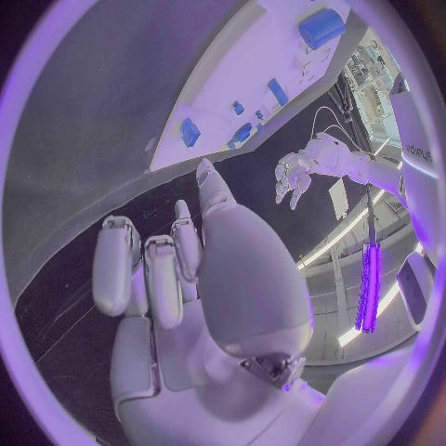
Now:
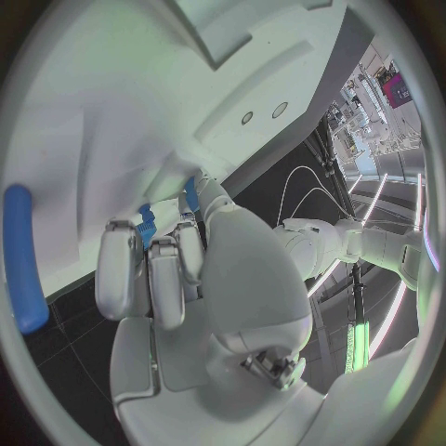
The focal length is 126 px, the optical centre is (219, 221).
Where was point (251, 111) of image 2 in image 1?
[301, 79]
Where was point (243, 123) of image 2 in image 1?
[298, 83]
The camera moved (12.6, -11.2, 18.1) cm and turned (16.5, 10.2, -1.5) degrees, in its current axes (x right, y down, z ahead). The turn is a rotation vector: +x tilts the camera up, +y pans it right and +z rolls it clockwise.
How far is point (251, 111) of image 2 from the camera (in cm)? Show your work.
Match in image 1: (301, 79)
Lens distortion: too large to triangulate
Depth by eye ~ 9.2 cm
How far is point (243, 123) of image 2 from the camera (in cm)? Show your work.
Match in image 1: (298, 83)
Lens distortion: too large to triangulate
Depth by eye ~ 10.2 cm
